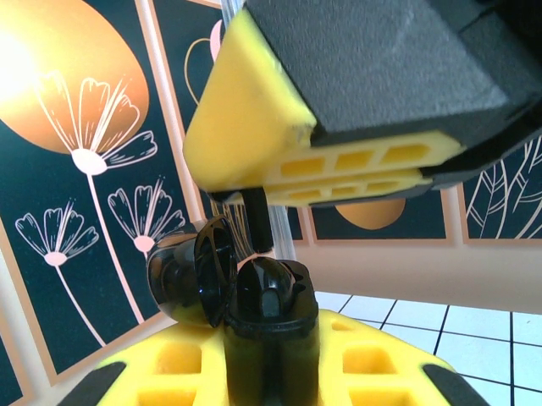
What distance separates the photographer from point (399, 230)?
0.75 metres

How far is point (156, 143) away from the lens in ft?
2.13

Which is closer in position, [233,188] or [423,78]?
[423,78]

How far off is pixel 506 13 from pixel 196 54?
77.3 cm

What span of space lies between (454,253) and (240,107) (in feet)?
2.44

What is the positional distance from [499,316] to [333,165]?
672 mm

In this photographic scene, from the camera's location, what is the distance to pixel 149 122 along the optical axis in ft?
2.10

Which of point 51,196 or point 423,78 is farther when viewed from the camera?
point 51,196

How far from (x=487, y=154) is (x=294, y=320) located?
0.07 m

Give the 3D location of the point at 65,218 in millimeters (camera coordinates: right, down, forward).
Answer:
(-314, 21, 512)

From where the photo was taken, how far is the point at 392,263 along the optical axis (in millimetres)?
774

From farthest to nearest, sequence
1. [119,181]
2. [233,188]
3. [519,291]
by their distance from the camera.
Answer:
[519,291] > [119,181] > [233,188]

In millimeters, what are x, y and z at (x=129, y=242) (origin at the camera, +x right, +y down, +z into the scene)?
(-248, 67, 594)

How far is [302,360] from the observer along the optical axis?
6.2 centimetres

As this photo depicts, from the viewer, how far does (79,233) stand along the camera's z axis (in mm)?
526

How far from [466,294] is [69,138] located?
801 millimetres

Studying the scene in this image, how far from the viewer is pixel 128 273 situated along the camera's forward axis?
0.59m

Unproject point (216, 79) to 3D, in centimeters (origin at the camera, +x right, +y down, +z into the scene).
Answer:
(-1.2, -2.8, 7.6)

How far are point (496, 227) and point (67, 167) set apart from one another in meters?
0.77

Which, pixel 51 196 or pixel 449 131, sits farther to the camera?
pixel 51 196

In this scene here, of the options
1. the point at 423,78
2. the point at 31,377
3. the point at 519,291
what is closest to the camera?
the point at 423,78

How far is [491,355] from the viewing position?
0.50 meters

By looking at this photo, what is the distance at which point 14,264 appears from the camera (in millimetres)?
457
